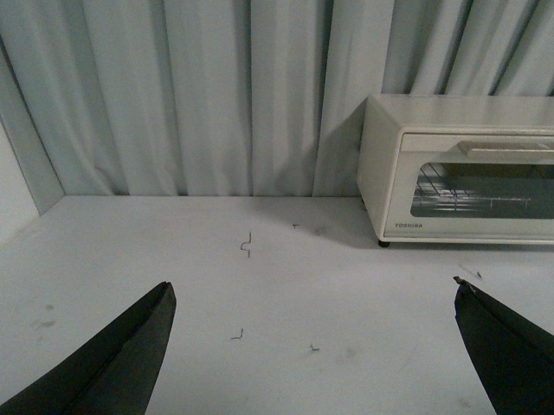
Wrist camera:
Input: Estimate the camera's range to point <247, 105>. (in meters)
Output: Roughly 0.59 meters.
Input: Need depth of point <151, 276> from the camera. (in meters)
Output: Close to 0.49 meters.
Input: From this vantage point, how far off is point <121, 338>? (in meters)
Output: Depth: 0.07 meters.
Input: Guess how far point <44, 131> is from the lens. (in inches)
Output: Somewhere near 24 inches.
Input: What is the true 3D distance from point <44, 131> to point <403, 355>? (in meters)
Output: It's about 0.67 meters.
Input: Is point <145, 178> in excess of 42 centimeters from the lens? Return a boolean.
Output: True
